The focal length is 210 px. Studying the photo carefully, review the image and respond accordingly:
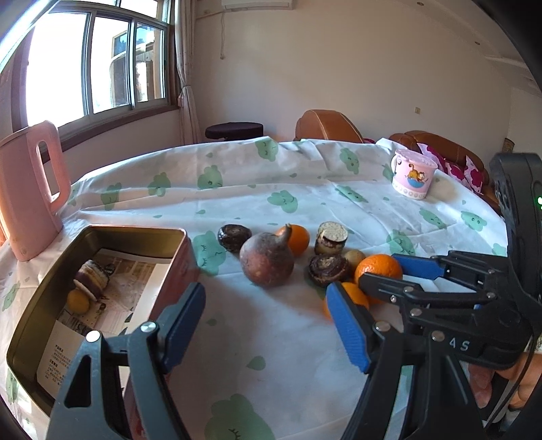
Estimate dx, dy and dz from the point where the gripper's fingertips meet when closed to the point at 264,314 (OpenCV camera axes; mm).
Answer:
(0, 33, 30)

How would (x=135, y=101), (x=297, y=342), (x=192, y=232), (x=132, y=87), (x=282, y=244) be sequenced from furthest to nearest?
(x=135, y=101), (x=132, y=87), (x=192, y=232), (x=282, y=244), (x=297, y=342)

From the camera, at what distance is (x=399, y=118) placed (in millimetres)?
1909

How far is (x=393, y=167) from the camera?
16.14 inches

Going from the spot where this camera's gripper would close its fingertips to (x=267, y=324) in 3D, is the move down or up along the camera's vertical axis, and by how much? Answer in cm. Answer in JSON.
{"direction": "down", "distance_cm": 3.9}

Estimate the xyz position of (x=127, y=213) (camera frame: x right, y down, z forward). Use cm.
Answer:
(-21.3, -2.8, 26.9)

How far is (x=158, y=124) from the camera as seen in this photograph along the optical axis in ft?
5.048

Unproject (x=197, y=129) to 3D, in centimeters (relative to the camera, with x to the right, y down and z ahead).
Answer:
(-75.4, -114.1, 202.7)

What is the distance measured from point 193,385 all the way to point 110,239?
18.1cm

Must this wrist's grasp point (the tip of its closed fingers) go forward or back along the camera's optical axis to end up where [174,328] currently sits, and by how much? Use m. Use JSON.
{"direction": "back", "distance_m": 0.057}

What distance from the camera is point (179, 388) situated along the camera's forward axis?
0.105 m

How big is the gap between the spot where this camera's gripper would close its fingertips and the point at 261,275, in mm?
34

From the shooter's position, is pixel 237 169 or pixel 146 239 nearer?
pixel 146 239

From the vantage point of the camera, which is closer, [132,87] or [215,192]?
[215,192]

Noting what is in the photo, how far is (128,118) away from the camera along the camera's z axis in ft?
3.743

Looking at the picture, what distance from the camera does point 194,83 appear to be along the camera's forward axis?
188.4cm

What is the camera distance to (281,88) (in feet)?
6.294

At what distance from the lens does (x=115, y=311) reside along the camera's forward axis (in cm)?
14.6

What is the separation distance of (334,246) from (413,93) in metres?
2.914

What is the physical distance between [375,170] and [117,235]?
0.490 m

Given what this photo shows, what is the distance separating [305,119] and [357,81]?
1092 millimetres

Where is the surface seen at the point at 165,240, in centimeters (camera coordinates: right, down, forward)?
(-9.7, 0.8, 18.6)

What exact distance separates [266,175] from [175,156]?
174 millimetres

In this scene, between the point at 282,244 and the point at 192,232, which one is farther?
the point at 192,232

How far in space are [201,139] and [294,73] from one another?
1.314 m

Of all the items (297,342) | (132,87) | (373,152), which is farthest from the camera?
(132,87)

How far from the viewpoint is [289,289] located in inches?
7.17
